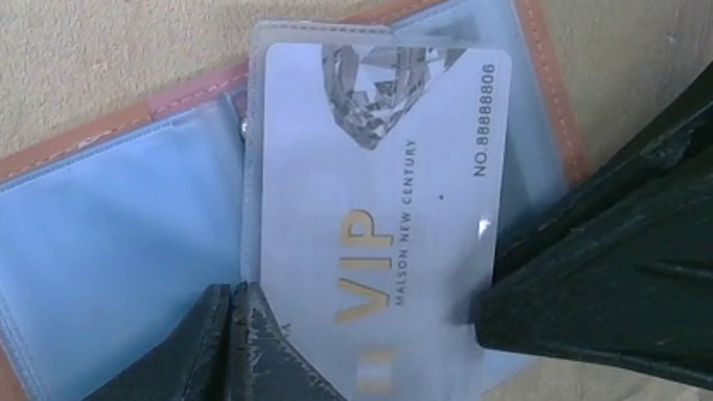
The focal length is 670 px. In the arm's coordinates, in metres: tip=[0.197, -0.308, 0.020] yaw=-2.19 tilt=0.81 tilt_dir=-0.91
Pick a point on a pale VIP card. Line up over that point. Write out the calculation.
Pale VIP card: at (383, 136)
Spot straight below the gripper: (221, 290)
Error right in the picture ≈ 0.031 m
Error up in the picture ≈ 0.036 m
Picture right, in the arm's axes = (cos(yaw), sin(yaw)) = (cos(-2.19), sin(-2.19)) = (-0.580, -0.814)
Picture up, in the arm's axes = (-sin(yaw), cos(yaw)) = (0.814, -0.580)
Move = error right · picture right + error up · picture up = 0.031 · (-0.580, -0.814) + 0.036 · (0.814, -0.580) = (0.011, -0.046) m
New position = tip + move = (0.197, -0.308) + (0.011, -0.046) = (0.208, -0.354) m
Distance to move = √(0.011² + (-0.046)²) = 0.047 m
Lined up already (within 0.02 m)? 0.047 ≥ 0.02, so no
